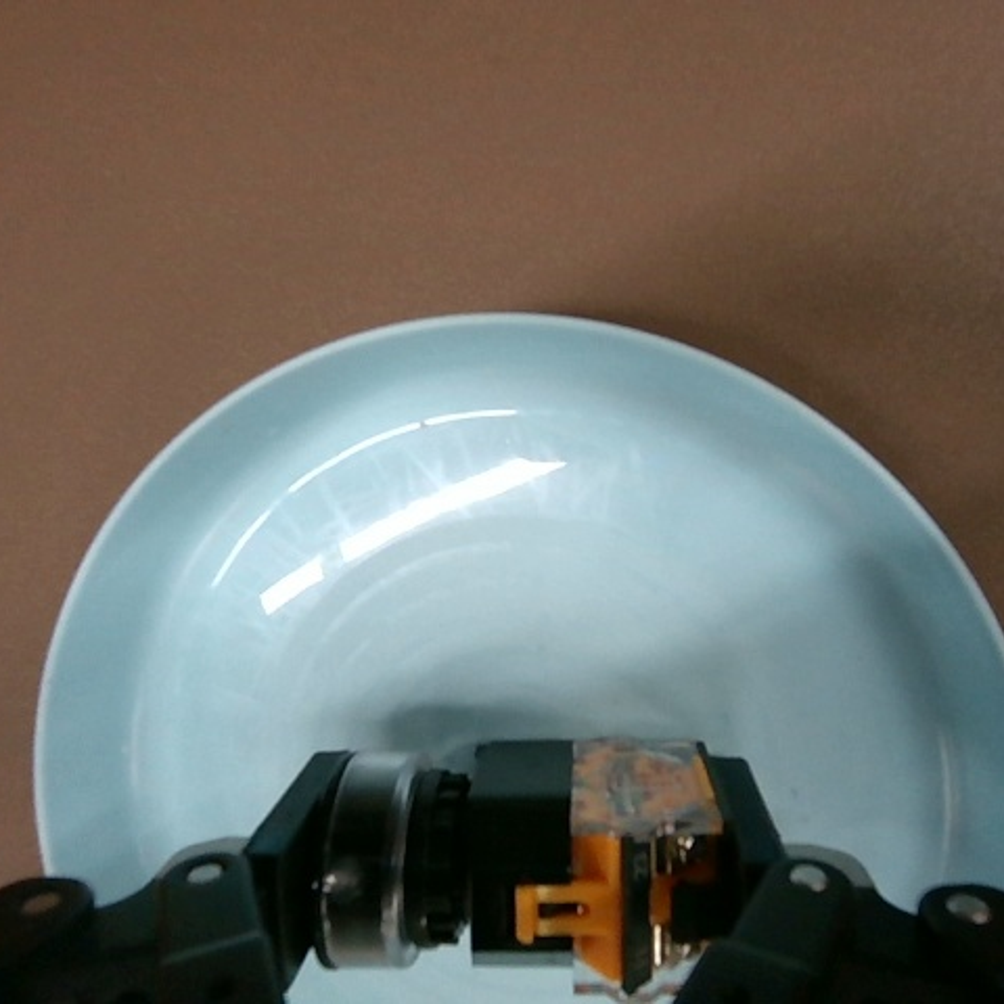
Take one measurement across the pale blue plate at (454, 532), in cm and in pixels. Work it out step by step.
Physical size ≈ 16.4 cm
Edge pixels: (65, 604), (991, 615)
Size in pixels = √((991 - 65)² + (615 - 604)²) = 926 px
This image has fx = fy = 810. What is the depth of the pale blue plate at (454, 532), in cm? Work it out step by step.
Distance = focal length · physical size / size in pixels = 810 · 16.4 / 926 = 14.3 cm
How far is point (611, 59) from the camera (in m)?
0.147
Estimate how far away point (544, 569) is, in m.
0.152
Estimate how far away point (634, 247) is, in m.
0.150
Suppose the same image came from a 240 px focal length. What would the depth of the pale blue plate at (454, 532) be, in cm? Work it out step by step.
Distance = focal length · physical size / size in pixels = 240 · 16.4 / 926 = 4.3 cm
